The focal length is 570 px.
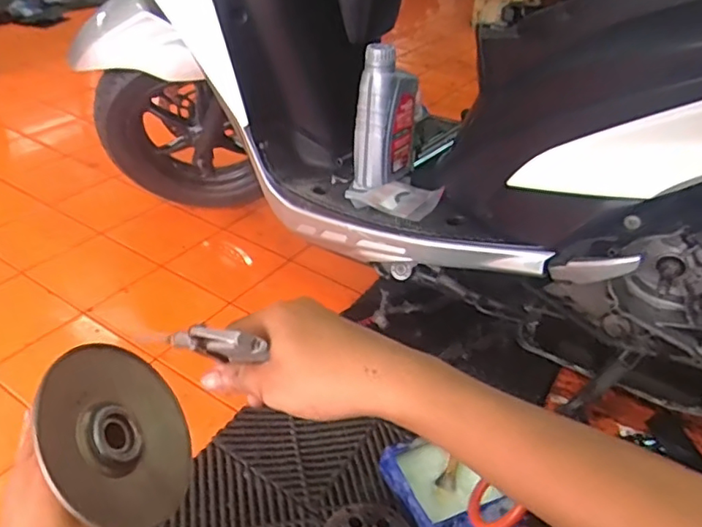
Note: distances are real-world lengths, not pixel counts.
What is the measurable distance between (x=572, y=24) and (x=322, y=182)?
457mm

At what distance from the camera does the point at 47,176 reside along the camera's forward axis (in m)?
1.452

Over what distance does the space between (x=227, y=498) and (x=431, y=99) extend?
1658mm

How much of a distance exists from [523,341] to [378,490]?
404 mm

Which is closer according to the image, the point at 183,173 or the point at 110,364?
the point at 110,364

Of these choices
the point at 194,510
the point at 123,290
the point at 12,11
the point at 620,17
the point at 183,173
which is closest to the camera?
the point at 620,17

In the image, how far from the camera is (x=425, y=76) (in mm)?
2204

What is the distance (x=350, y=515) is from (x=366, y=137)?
548 mm

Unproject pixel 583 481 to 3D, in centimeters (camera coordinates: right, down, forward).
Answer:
(11.2, 10.6, 28.6)

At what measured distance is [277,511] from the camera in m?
0.789

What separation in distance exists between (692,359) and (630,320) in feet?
0.293

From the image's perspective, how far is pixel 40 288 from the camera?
3.559 ft

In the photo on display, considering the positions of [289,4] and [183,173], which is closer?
[289,4]

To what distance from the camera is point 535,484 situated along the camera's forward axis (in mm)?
299

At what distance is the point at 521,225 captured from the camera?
0.791 m

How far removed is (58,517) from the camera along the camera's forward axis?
34.2 centimetres

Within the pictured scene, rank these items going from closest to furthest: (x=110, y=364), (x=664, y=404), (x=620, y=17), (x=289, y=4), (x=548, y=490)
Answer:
(x=548, y=490) < (x=110, y=364) < (x=620, y=17) < (x=289, y=4) < (x=664, y=404)

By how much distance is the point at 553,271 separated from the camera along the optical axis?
0.716 metres

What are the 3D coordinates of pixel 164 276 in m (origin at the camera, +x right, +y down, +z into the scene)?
(-0.385, 0.026, 1.158)

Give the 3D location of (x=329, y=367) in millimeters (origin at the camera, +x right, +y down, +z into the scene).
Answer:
(-13, 59, 326)

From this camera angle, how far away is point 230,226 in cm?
133.3

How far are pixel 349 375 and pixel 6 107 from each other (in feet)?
5.907

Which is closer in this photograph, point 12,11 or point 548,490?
point 548,490
